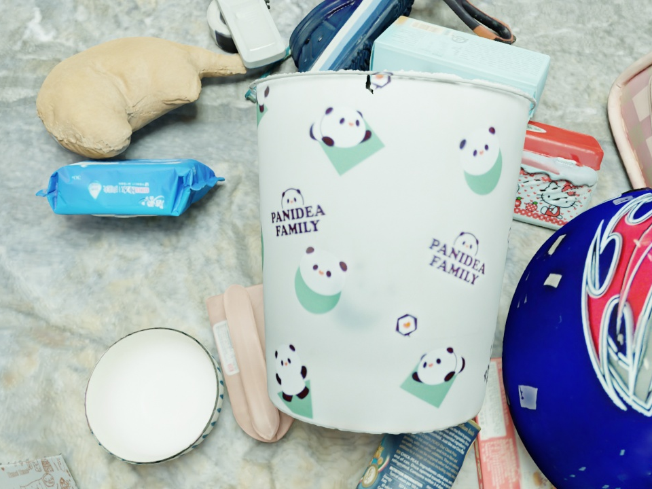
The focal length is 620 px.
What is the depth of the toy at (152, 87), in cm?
65.5
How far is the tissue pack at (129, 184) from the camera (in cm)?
61.2
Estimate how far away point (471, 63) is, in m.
0.619
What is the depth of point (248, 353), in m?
0.546
